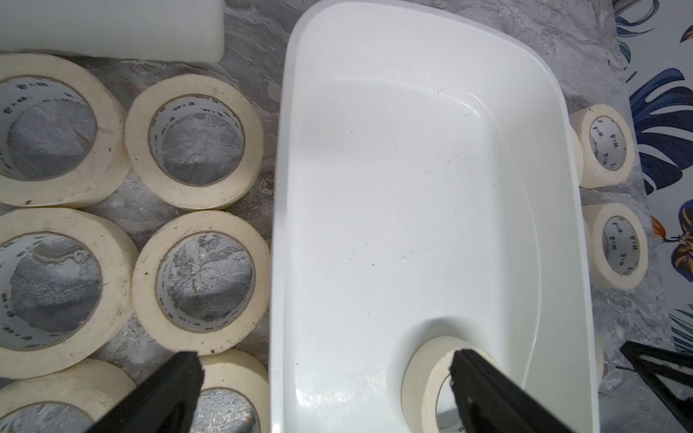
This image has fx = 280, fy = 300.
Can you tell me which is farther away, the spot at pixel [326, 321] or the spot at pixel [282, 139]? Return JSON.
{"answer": "spot at pixel [326, 321]"}
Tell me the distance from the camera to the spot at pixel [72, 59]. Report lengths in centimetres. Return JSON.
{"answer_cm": 23.6}
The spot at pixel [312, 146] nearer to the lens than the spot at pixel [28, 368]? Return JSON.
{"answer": false}
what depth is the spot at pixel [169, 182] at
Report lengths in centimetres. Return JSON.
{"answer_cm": 22.5}
